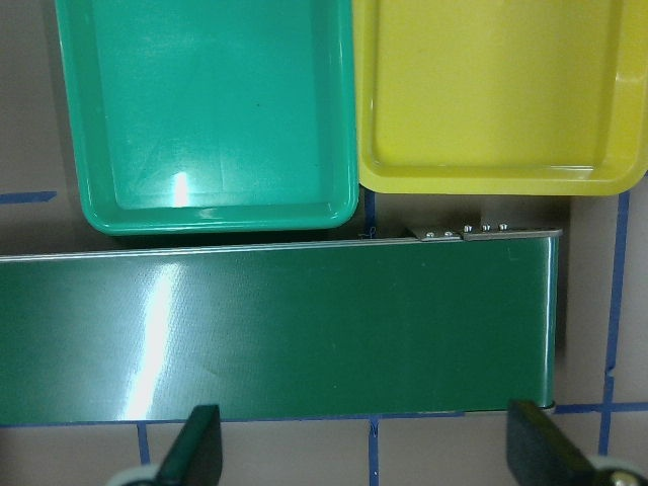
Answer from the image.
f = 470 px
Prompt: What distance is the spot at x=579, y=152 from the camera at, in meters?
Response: 0.430 meters

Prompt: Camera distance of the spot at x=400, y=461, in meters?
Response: 0.494 meters

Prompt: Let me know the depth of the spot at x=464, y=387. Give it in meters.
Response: 0.403 meters

